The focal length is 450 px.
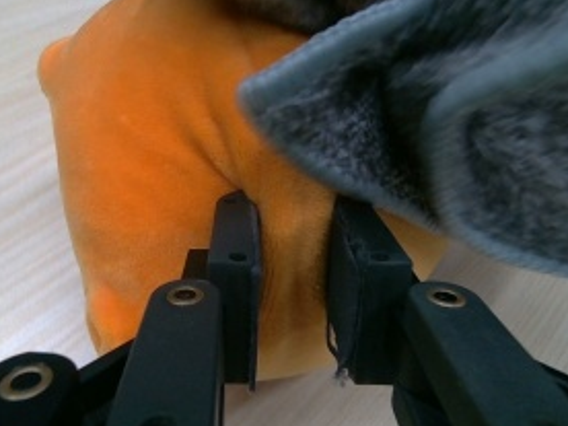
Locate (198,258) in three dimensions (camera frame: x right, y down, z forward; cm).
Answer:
(-1.7, 0.9, 8.8)

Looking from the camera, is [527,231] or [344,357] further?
[527,231]

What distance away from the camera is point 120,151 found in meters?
0.099

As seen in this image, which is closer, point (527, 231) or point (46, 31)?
point (527, 231)

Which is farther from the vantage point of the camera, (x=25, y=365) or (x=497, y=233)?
(x=497, y=233)

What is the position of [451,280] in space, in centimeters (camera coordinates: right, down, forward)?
(7.3, 3.0, 20.1)

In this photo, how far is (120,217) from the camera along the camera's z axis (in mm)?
101

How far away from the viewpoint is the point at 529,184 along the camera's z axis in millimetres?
117

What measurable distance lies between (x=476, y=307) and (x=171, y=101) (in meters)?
0.071

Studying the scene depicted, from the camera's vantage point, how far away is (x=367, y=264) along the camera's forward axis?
0.076m

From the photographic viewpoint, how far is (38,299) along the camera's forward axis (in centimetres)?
16.9

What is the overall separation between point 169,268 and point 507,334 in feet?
0.227

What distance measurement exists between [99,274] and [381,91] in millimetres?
80

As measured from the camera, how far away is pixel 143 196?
10.0 cm

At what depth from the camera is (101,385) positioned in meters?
0.064

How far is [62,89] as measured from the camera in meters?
0.115

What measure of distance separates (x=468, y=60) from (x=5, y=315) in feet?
0.575

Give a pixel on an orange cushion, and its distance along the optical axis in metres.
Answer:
[155, 145], 0.098 metres
